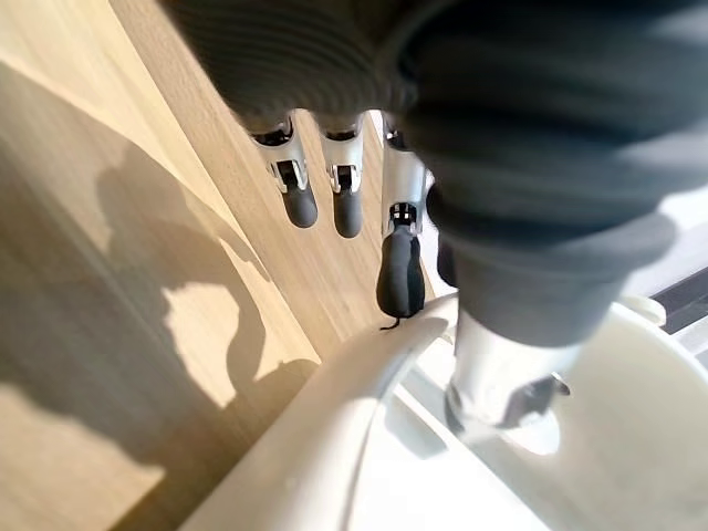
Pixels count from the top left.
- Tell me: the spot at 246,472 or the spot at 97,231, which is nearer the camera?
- the spot at 246,472
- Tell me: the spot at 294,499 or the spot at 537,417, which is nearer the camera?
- the spot at 294,499
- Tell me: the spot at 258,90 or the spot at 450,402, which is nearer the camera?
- the spot at 258,90
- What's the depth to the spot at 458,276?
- approximately 0.063 m
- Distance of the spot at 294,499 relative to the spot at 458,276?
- approximately 0.051 m
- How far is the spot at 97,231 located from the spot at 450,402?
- approximately 0.120 m
